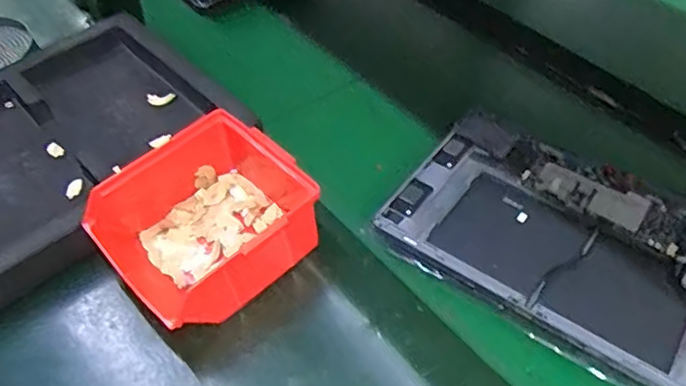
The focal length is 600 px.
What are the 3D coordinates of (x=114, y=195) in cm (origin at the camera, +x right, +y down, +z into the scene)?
(-16.6, 0.2, 43.9)

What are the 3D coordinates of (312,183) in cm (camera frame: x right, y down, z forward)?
(-2.1, -0.6, 41.5)

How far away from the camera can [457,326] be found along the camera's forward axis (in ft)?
1.352

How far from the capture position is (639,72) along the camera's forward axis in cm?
115.6

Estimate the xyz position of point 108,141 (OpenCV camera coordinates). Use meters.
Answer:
(-0.201, -0.044, 0.518)

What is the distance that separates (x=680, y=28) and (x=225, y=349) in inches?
40.46

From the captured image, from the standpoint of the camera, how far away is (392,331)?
416 millimetres

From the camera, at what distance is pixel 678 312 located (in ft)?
1.351

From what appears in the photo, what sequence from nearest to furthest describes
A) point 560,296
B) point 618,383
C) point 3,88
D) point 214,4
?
point 618,383, point 560,296, point 3,88, point 214,4

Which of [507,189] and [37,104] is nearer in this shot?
[507,189]

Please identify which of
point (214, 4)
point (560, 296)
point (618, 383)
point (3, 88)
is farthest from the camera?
point (214, 4)

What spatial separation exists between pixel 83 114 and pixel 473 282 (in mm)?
376

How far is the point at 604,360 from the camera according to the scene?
15.22 inches

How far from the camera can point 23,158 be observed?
1.699 feet

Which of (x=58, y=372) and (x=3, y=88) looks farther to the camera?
(x=3, y=88)

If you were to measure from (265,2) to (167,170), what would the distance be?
330 mm

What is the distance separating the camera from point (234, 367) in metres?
0.408

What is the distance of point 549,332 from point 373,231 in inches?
5.52

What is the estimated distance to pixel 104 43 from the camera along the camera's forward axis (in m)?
0.581

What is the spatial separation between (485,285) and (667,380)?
0.404ft

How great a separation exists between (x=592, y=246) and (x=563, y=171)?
0.246 feet

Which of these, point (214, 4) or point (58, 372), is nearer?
point (58, 372)

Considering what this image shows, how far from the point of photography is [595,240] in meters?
0.449
